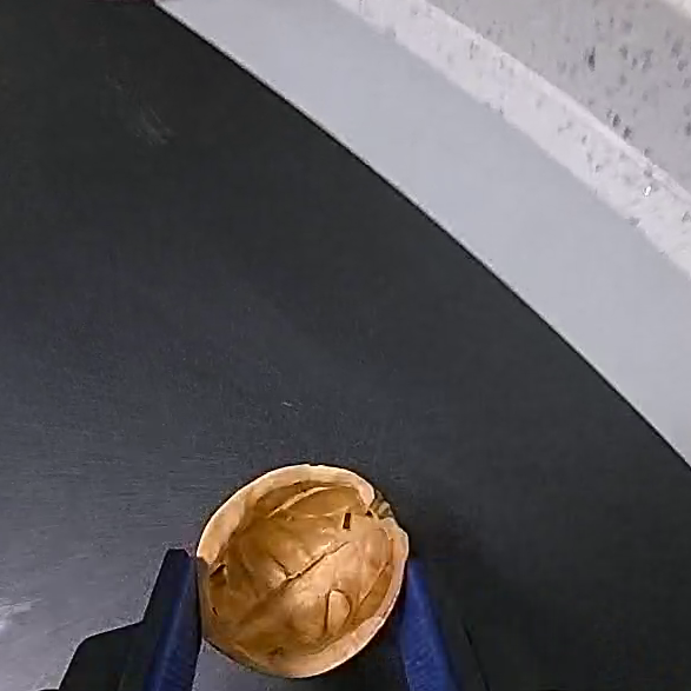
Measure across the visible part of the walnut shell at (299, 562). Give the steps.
Actual span ≈ 3.6 cm
Edges: (277, 675), (319, 466)
Apparent span = √((319 − 277)² + (675 − 466)²) = 213 px
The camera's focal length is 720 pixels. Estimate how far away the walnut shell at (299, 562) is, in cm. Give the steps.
Depth = focal length × actual span / apparent span = 720 × 3.6 / 213 = 12.2 cm
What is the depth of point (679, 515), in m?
0.163
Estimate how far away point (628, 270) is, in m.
0.191
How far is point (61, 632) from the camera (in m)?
0.161
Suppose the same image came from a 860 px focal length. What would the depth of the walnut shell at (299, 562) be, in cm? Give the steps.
Depth = focal length × actual span / apparent span = 860 × 3.6 / 213 = 14.5 cm
